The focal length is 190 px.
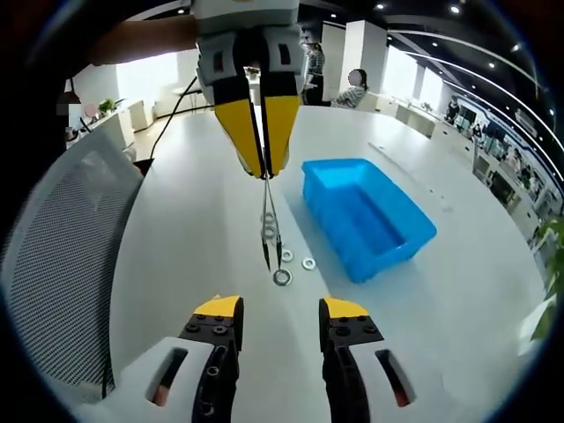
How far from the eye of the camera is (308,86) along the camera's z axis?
1888mm

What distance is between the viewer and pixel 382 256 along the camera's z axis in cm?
13.9

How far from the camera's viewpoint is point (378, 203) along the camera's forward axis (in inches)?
10.24

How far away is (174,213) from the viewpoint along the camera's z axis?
9.31 inches

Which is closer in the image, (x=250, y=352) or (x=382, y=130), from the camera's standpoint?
(x=250, y=352)

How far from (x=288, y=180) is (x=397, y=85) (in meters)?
5.171

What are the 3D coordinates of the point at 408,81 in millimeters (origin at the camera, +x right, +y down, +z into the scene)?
(3284, -3519, 3079)

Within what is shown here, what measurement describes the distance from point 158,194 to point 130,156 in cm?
88.3

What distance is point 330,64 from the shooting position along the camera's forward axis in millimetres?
3034

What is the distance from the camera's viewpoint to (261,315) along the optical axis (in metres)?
0.153

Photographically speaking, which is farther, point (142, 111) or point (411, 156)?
point (142, 111)

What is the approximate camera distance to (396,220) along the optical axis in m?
0.230

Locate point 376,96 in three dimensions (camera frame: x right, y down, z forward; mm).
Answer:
(1770, -2256, 2676)

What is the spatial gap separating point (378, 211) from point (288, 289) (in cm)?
18.1

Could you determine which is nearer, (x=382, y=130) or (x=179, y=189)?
(x=179, y=189)

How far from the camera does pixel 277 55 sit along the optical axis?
91 mm

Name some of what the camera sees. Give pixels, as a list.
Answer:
- tweezers (278,240)

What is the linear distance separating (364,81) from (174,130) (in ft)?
7.068
